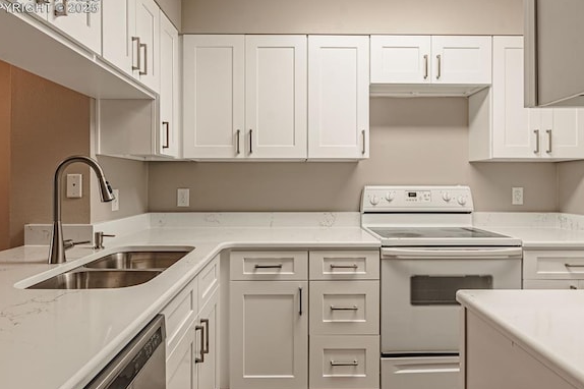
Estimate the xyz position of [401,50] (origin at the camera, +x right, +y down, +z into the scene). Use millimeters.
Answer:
(675, -888, 2888)

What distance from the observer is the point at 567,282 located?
2.51 metres

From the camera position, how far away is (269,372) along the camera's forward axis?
8.36 feet

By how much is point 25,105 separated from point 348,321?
1.92 metres

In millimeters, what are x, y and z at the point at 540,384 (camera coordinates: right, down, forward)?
(463, 353, 867)

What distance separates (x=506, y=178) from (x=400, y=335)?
1427 millimetres

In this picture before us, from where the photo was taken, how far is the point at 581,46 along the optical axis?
2.22ft

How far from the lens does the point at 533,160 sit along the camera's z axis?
2992mm

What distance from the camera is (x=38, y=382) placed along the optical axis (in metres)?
0.74

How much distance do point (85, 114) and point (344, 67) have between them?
1.49m

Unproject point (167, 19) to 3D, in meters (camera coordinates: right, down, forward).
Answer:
(-0.68, -0.96, 2.59)

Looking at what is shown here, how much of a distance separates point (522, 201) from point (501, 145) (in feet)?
1.83

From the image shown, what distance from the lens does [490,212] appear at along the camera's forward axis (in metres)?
3.20

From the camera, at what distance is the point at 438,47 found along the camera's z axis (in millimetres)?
2897

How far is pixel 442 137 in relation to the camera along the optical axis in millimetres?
3198

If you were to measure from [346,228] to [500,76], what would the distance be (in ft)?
4.42

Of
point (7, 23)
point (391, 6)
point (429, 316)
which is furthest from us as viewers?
point (391, 6)

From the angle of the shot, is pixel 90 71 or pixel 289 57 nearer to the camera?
pixel 90 71

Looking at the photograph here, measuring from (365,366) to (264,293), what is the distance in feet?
2.23

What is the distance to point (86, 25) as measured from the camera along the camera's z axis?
1.52 m

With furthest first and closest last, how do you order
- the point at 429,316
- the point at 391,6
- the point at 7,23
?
the point at 391,6
the point at 429,316
the point at 7,23

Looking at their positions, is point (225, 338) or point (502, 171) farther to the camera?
point (502, 171)
